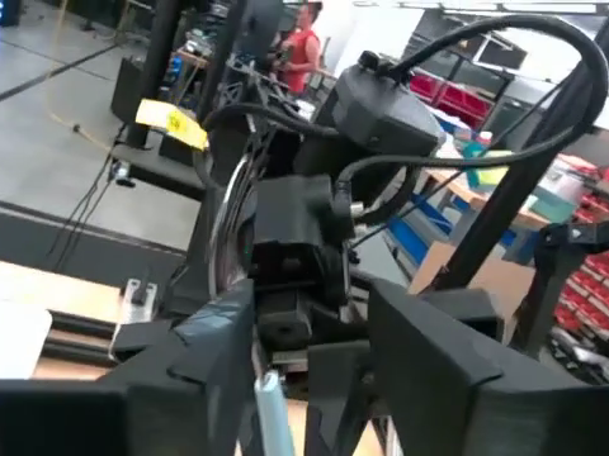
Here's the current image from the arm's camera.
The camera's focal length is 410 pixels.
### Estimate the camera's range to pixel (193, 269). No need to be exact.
roughly 2 feet

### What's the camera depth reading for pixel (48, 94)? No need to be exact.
roughly 12 feet

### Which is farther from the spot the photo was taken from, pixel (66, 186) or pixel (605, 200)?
pixel (605, 200)

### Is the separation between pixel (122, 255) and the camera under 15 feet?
yes

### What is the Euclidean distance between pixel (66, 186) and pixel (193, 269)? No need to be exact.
roughly 8 feet

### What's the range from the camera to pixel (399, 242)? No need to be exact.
roughly 9 feet

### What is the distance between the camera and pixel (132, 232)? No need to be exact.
roughly 8 feet

